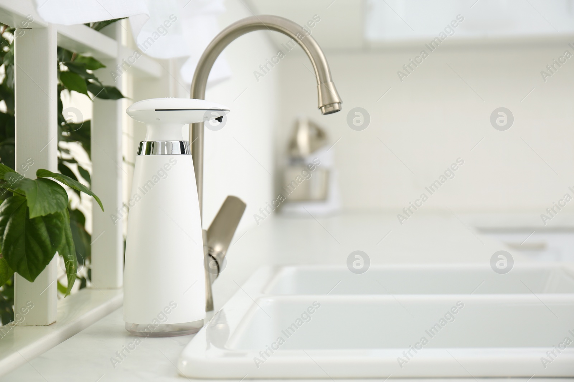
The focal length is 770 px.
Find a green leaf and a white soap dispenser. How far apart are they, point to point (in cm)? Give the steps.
Green leaf: pixel (68, 252), depth ~ 80.1 cm
White soap dispenser: pixel (166, 223), depth ~ 82.6 cm
Gap in the image plane ~ 10.2 cm
Depth gap = 82.6 - 80.1 = 2.5 cm
Straight-line distance = sqrt(gap in the image plane**2 + depth gap**2) = sqrt(10.2**2 + 2.5**2) = 10.5 cm
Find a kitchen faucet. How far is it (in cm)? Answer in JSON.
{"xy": [198, 83], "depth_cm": 94.4}
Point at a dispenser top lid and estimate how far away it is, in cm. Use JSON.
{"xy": [175, 110], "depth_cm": 81.8}
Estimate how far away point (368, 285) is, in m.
1.323
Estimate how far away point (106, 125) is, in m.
1.109
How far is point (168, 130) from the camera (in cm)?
84.2
